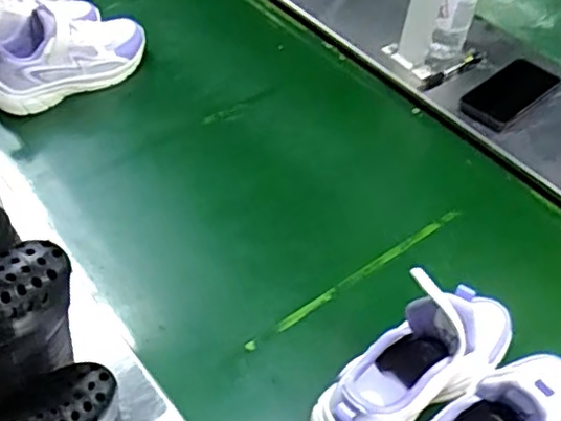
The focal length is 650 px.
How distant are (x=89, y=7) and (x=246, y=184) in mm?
410

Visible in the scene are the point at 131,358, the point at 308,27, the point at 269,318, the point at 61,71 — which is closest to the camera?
the point at 131,358

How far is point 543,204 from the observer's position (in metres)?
0.886

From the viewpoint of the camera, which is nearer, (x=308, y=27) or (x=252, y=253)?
(x=252, y=253)

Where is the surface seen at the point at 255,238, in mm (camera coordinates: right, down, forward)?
(-31, 35, 820)

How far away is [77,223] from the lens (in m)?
0.810

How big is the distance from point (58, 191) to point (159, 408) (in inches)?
14.00

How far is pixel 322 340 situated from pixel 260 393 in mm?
95

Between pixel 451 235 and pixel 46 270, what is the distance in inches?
20.07

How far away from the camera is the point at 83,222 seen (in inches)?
32.02

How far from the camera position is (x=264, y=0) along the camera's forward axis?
121.5 cm

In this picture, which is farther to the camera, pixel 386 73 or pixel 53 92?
pixel 386 73

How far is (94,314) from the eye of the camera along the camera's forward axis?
68.5cm

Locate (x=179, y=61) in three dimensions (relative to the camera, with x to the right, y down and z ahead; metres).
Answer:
(-0.159, -0.234, 1.036)

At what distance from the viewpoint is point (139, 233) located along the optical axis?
807 millimetres

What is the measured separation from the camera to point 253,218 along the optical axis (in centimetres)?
84.1

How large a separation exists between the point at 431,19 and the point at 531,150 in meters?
0.235

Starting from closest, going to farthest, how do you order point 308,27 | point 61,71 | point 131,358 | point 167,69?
point 131,358, point 61,71, point 167,69, point 308,27

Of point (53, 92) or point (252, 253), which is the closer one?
point (252, 253)

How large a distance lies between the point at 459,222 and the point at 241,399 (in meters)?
0.373

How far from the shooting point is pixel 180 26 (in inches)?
43.96

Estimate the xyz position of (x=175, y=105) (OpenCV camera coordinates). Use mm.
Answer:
(-155, -155, 966)

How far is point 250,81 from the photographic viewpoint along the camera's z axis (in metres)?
1.003
